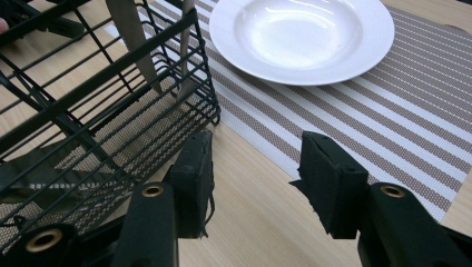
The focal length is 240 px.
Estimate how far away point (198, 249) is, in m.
0.195
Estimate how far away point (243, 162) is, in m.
0.232
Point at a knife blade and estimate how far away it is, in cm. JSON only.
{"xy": [134, 38], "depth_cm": 19.5}
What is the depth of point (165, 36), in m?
0.132
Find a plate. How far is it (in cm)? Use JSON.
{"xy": [301, 33], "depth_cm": 31.1}
